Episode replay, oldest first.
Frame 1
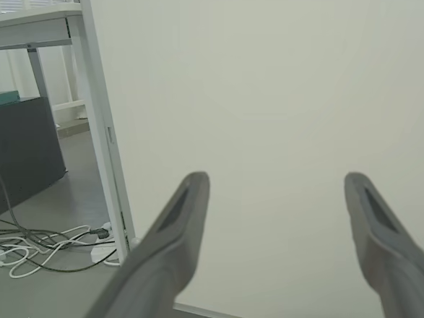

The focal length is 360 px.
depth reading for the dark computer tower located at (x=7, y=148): 177.0 cm
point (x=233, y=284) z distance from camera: 76.1 cm
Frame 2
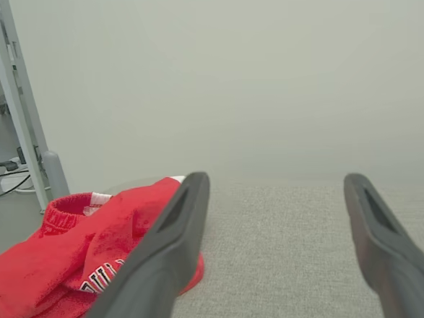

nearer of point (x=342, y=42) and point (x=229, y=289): point (x=229, y=289)
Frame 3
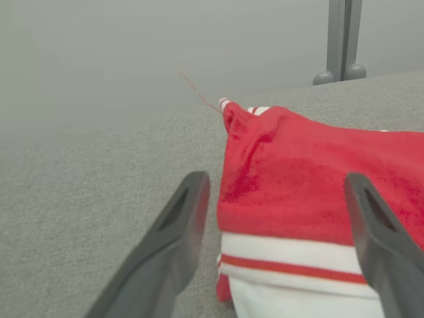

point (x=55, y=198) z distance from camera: 25.2 cm
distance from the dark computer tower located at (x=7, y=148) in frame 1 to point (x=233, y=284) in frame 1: 141.2 cm
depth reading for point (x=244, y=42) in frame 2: 69.7 cm
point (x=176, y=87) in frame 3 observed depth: 62.6 cm
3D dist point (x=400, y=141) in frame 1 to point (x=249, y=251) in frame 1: 36.7 cm
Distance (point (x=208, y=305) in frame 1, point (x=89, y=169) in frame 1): 158.6 cm
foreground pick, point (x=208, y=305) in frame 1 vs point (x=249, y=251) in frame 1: point (x=249, y=251) in frame 1
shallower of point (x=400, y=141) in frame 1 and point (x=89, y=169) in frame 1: point (x=400, y=141) in frame 1
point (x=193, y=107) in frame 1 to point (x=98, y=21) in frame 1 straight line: 24.8 cm
